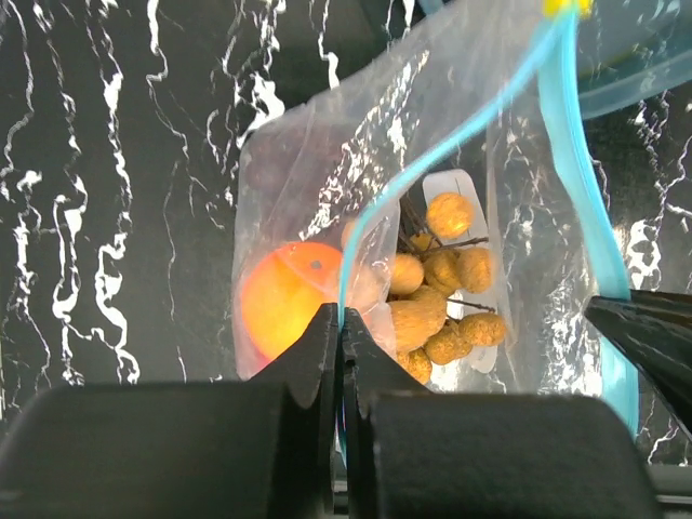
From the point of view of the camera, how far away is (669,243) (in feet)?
1.077

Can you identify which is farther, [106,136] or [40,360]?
[40,360]

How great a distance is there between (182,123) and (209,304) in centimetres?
14.8

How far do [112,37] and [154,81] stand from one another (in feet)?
0.155

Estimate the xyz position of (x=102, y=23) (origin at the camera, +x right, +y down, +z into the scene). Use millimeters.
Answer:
(-195, -191, 330)

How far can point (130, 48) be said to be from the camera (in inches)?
13.05

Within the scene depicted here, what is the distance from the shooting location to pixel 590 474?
0.099ft

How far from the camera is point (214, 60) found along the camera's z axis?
33.0 centimetres

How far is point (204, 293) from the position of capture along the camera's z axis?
350 millimetres

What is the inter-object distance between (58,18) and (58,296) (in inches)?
8.85

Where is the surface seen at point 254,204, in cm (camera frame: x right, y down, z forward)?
(-7.4, -4.6, 33.4)

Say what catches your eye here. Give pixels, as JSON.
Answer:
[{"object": "light-blue zipper", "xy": [454, 135]}]

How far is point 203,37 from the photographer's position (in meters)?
0.328

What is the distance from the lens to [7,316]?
361 mm

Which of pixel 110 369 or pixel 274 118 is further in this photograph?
pixel 110 369

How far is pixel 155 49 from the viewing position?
1.085 ft

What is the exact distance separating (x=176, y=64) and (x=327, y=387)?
0.336 metres

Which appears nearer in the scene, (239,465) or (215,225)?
(239,465)
